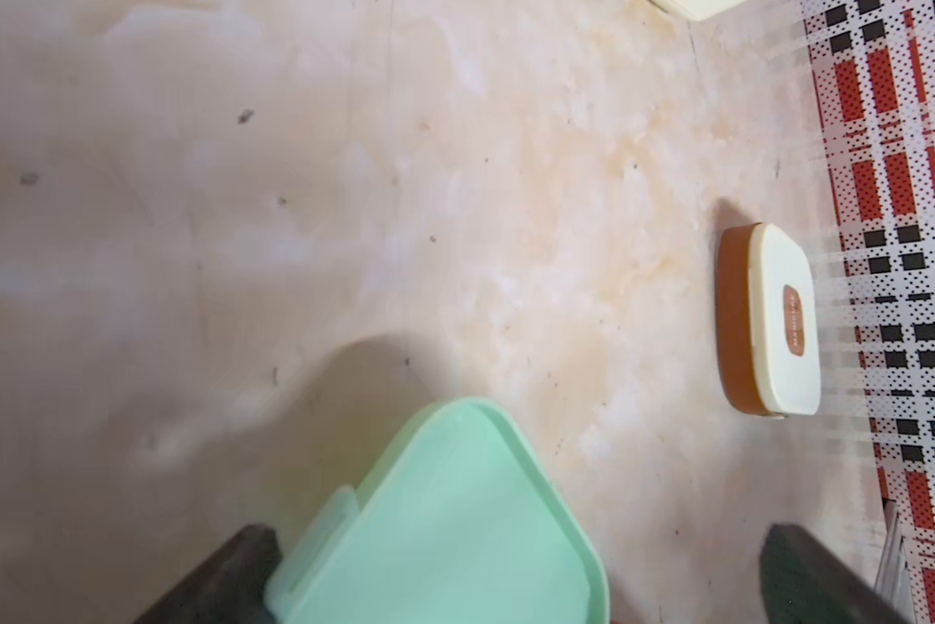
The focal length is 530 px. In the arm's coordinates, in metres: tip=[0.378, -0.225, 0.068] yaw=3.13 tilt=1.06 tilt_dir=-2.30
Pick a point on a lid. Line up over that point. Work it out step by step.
Lid: at (504, 592)
Where the gripper would land: (355, 515)
Offset right in the picture: about 0.046 m
Offset up in the picture: about -0.024 m
Picture right, in the arm's axes = (cos(yaw), sin(yaw)) = (cos(3.13), sin(3.13)) = (-1.000, 0.012)
Picture up, in the arm's axes = (-sin(yaw), cos(yaw)) = (-0.012, -1.000)
Move = offset right * picture right + offset up * picture up = 0.046 * (-1.000, 0.012) + (-0.024) * (-0.012, -1.000) = (-0.046, 0.025) m
Target = tip + move = (0.378, -0.225) + (-0.046, 0.025) = (0.332, -0.200) m
Length of the move = sqrt((-0.046)^2 + 0.025^2) = 0.052 m
Already lined up (within 0.02 m)? 0.052 >= 0.02, so no
